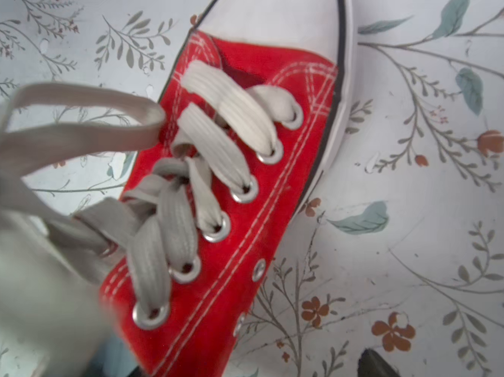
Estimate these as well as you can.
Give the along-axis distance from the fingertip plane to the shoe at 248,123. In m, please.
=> 0.036 meters
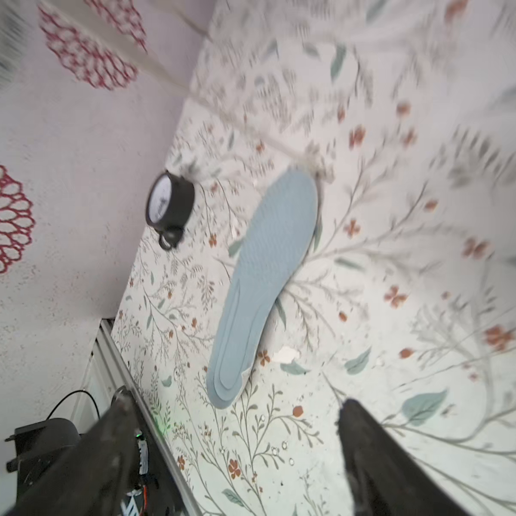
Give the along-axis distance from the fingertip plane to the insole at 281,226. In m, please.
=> 0.211 meters
